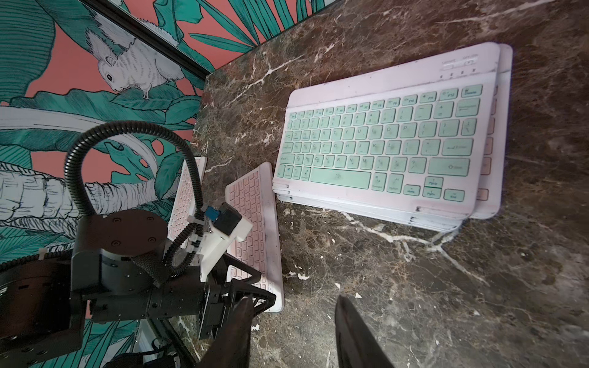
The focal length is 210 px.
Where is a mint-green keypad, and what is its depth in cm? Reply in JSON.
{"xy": [376, 140], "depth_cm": 23.0}
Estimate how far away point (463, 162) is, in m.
0.18
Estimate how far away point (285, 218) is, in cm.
35.4
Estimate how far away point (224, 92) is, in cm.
59.9
